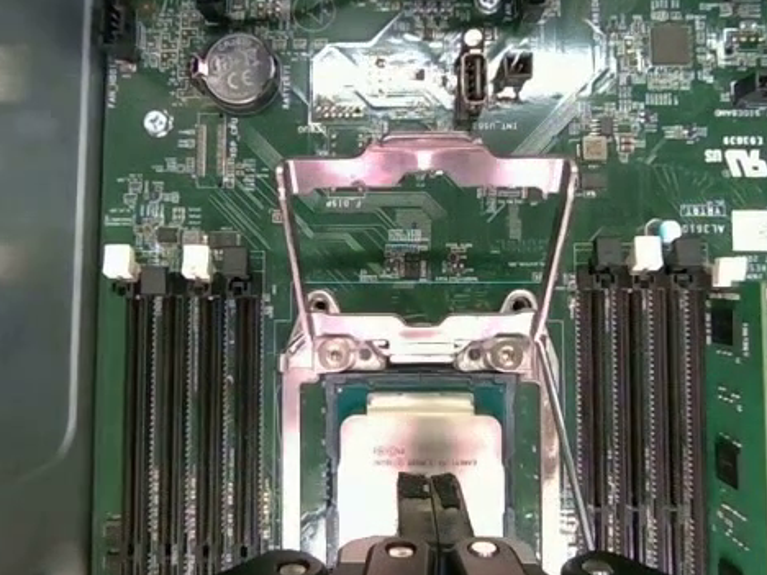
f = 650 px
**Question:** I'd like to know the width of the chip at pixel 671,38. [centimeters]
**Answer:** 1.2 centimeters

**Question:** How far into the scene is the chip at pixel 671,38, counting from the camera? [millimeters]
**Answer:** 184 millimeters

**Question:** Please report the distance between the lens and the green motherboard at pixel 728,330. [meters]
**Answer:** 0.161 meters

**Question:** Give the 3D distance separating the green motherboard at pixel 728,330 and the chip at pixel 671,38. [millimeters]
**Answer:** 83 millimeters

